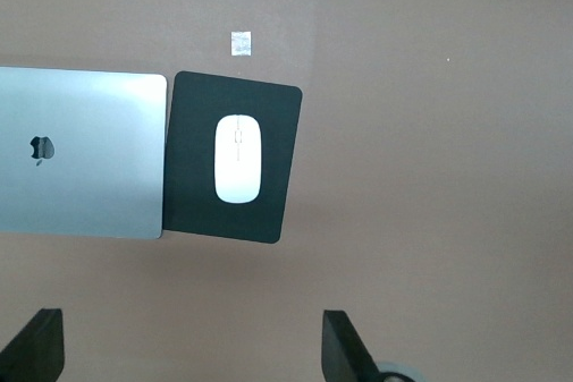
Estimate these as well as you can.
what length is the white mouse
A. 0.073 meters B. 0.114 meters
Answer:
B
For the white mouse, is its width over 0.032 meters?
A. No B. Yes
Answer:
B
